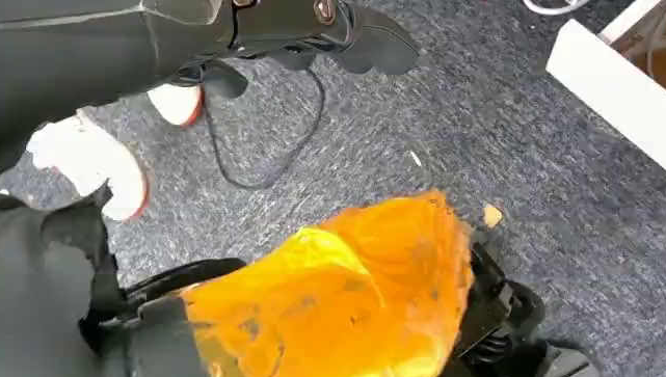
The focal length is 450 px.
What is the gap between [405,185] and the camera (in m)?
0.633

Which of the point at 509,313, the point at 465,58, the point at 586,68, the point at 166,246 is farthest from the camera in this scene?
the point at 166,246

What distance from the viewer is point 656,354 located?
20.90 inches

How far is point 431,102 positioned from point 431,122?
27 mm

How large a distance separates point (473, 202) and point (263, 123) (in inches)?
13.50

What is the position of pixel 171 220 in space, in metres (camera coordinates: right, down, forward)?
(-0.290, 0.058, 0.783)

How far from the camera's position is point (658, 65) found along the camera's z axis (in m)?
0.510

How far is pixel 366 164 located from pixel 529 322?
0.441 m

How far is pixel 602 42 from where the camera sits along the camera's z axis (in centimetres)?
42.1

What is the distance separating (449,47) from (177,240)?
1.795 feet

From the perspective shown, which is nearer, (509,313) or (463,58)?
(509,313)

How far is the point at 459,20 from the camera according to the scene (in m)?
0.609

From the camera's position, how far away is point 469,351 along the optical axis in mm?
207

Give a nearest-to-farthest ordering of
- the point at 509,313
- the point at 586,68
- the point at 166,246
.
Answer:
1. the point at 509,313
2. the point at 586,68
3. the point at 166,246

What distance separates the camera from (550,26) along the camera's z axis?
1.870 ft

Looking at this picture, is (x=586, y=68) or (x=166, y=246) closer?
(x=586, y=68)

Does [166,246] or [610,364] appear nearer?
[610,364]

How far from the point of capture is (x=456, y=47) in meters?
0.611

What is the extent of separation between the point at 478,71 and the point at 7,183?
3.249ft

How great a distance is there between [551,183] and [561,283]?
123 mm

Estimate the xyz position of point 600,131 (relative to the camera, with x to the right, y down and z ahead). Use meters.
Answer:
(0.319, -0.069, 0.550)

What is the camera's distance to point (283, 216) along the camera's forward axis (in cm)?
70.3

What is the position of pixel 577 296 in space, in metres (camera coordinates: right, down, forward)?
(0.294, 0.130, 0.559)
